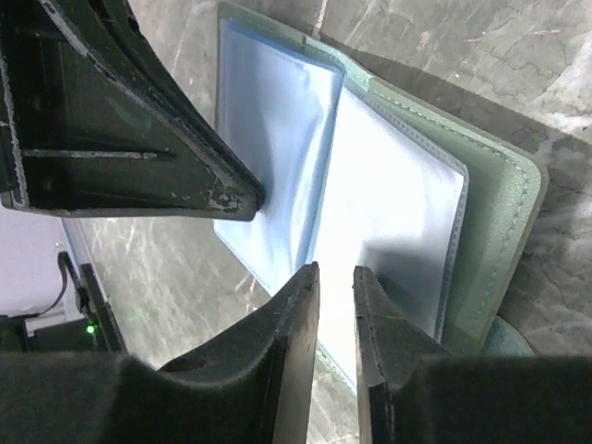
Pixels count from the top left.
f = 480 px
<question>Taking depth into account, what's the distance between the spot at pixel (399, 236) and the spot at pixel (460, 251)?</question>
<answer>Approximately 2.1 cm</answer>
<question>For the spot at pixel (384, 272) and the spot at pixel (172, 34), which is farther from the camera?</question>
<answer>The spot at pixel (172, 34)</answer>
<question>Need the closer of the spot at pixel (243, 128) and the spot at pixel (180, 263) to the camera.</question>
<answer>The spot at pixel (243, 128)</answer>
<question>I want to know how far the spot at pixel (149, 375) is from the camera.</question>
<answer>Approximately 3.8 cm</answer>
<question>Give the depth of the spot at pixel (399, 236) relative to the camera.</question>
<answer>Approximately 13.4 cm</answer>
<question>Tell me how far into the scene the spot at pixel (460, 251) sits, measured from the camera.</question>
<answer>Approximately 11.8 cm</answer>
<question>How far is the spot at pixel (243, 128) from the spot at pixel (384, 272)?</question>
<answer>Approximately 9.1 cm</answer>
